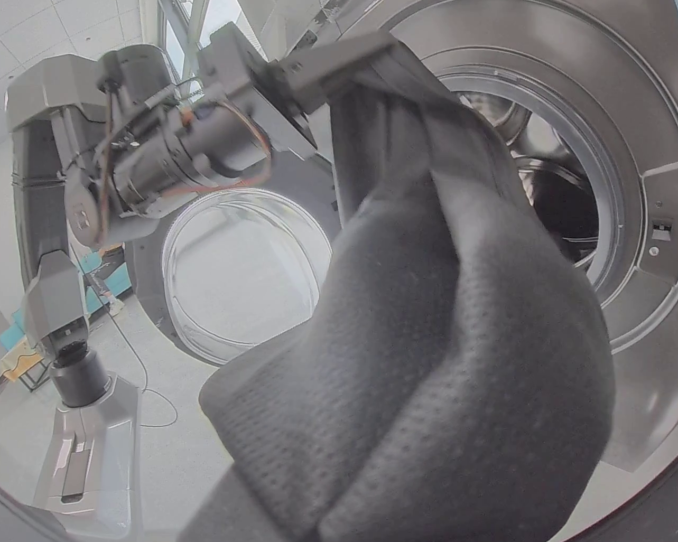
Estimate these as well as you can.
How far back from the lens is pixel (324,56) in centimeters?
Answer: 12.5 cm
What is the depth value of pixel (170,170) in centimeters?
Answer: 14.5 cm
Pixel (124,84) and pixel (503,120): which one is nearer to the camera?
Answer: Pixel (124,84)
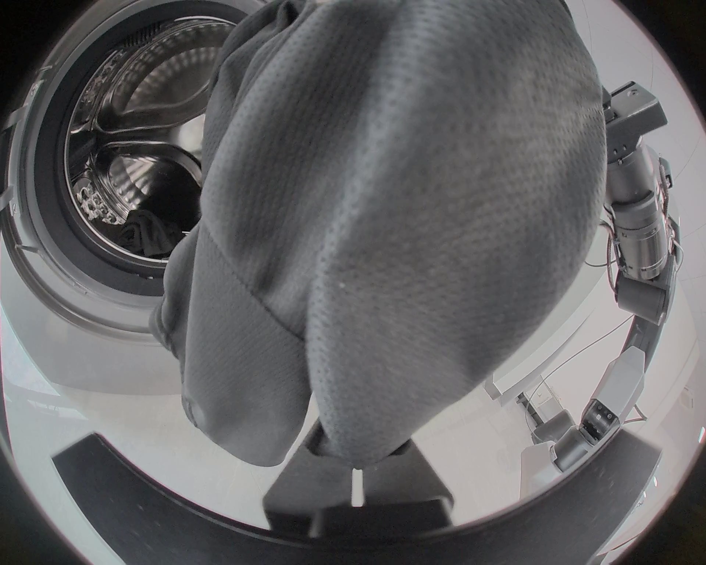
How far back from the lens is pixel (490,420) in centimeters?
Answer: 104.6 cm
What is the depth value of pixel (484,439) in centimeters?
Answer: 87.6 cm
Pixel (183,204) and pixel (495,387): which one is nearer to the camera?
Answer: Pixel (183,204)
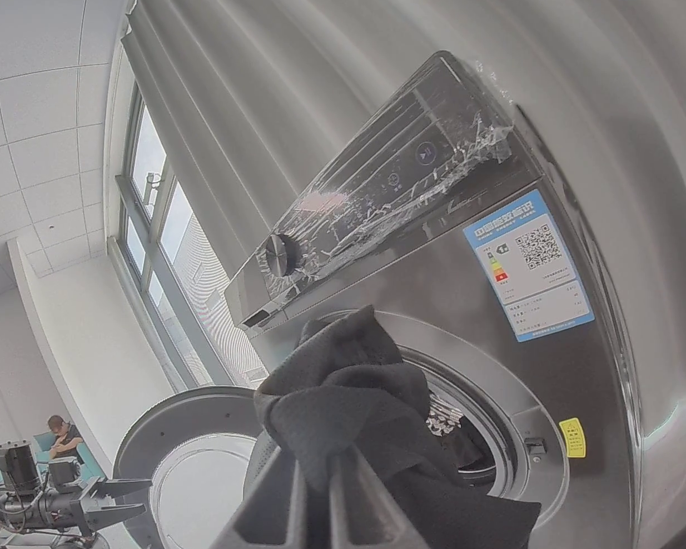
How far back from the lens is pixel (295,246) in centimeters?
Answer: 36.4 cm
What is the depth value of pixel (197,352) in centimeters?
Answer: 244.9 cm
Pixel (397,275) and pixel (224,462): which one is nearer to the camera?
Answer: Pixel (397,275)
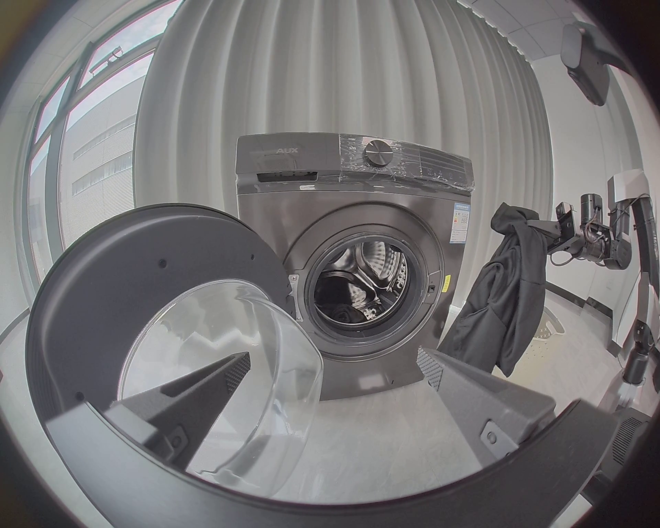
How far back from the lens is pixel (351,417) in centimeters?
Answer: 50.3 cm
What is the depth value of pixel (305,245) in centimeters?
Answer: 38.1 cm
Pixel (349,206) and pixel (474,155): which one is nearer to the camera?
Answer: Pixel (349,206)
